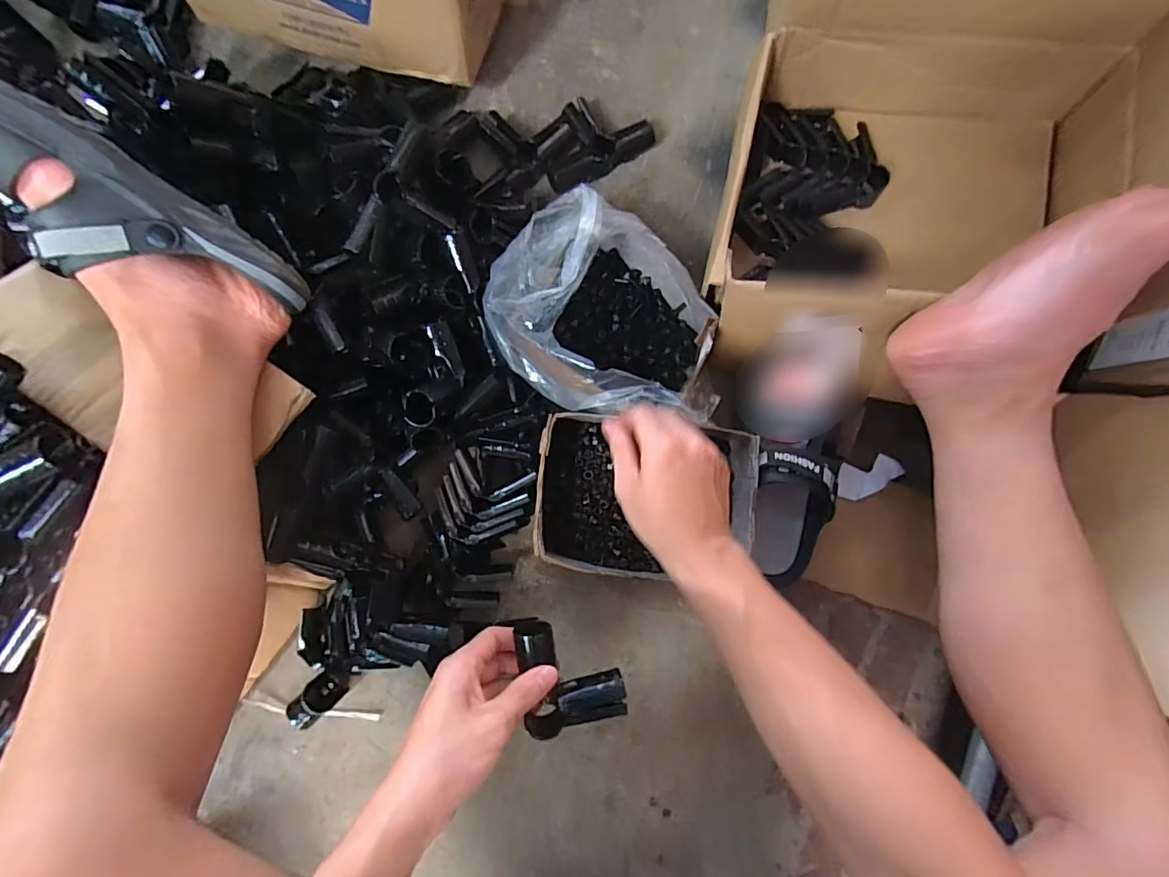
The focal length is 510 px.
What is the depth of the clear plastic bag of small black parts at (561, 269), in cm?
52.0
